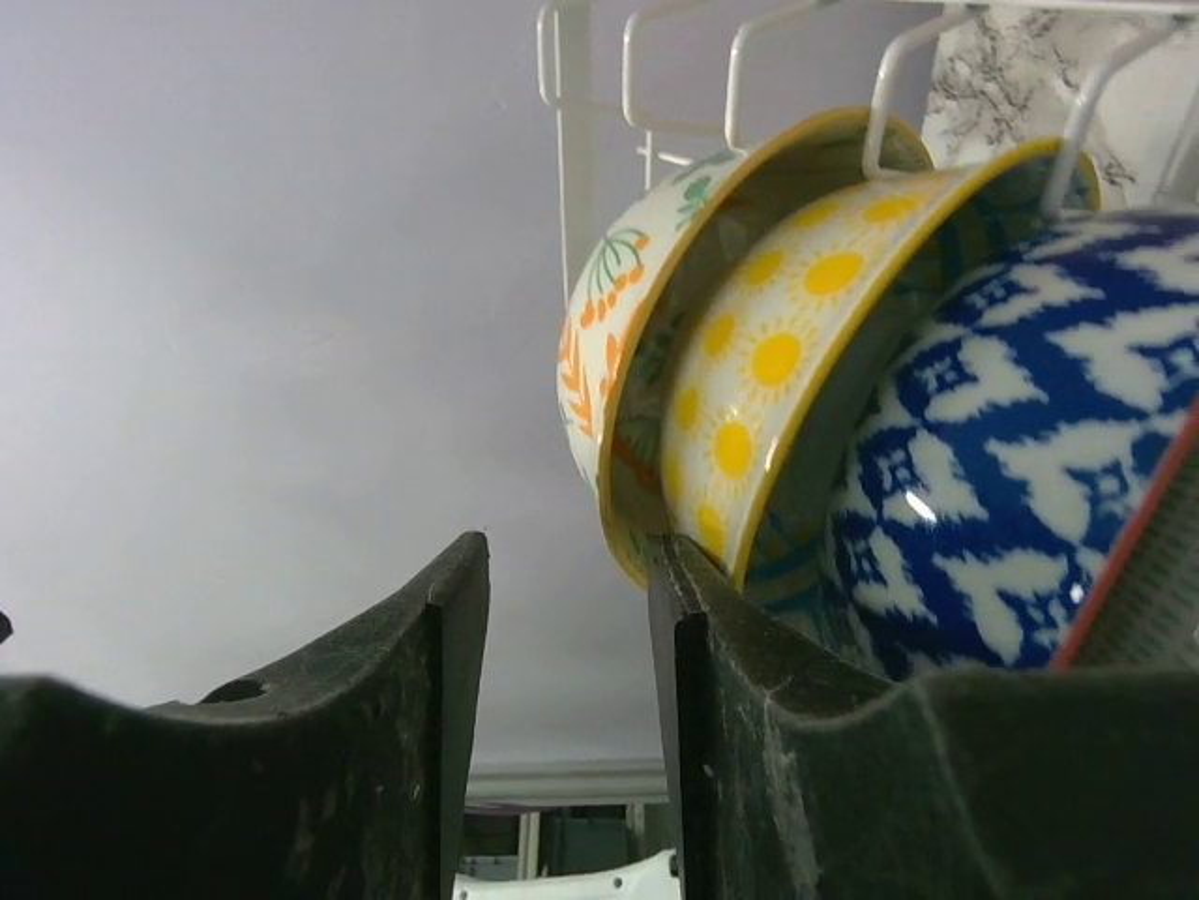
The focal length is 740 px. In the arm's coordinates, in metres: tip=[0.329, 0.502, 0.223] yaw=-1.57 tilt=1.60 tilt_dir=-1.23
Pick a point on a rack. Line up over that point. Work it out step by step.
Rack: pixel (576, 188)
Going straight down, the gripper lands at: (617, 545)
Error right in the image ≈ 0.148 m, after correcting for the viewing angle (in raw pixels, the point is left of the landing spot)
Error up in the image ≈ 0.073 m
Image right, in the arm's axes = (cos(yaw), sin(yaw)) = (cos(-1.57), sin(-1.57)) = (0.001, -1.000)
Image up, in the arm's axes = (-sin(yaw), cos(yaw)) = (1.000, 0.001)
Move = error right * image right + error up * image up = 0.148 * (0.001, -1.000) + 0.073 * (1.000, 0.001) = (0.073, -0.148) m
Target = tip + move = (0.329, 0.502) + (0.073, -0.148) = (0.402, 0.354) m
Length of the move = sqrt(0.073^2 + (-0.148)^2) = 0.165 m
Already lined up (within 0.02 m)? 0.165 >= 0.02, so no
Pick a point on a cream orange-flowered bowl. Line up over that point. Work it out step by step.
Cream orange-flowered bowl: pixel (667, 252)
Going straight down, the gripper lands at: (617, 545)
Error right in the image ≈ 0.046 m
Error up in the image ≈ -0.034 m, after correcting for the viewing angle (in raw pixels, the point is above the landing spot)
Image right, in the arm's axes = (cos(yaw), sin(yaw)) = (cos(-1.57), sin(-1.57)) = (0.001, -1.000)
Image up, in the arm's axes = (-sin(yaw), cos(yaw)) = (1.000, 0.001)
Move = error right * image right + error up * image up = 0.046 * (0.001, -1.000) + (-0.034) * (1.000, 0.001) = (-0.034, -0.046) m
Target = tip + move = (0.329, 0.502) + (-0.034, -0.046) = (0.295, 0.456) m
Length of the move = sqrt((-0.034)^2 + (-0.046)^2) = 0.057 m
Already lined up (within 0.02 m)? 0.057 >= 0.02, so no
